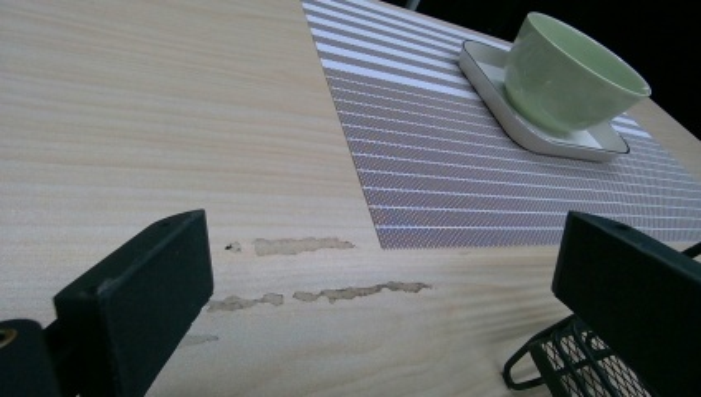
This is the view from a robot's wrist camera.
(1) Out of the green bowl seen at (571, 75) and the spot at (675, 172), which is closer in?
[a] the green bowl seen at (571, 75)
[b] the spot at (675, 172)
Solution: [a]
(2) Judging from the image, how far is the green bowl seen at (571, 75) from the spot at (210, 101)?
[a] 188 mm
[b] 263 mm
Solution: [b]
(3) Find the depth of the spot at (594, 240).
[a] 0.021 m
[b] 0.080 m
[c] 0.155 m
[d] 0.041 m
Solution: [b]
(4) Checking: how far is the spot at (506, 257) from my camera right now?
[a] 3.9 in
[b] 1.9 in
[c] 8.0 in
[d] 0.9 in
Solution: [c]
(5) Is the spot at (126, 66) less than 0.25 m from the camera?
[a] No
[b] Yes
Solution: [b]
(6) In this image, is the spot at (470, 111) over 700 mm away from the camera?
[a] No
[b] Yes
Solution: [a]
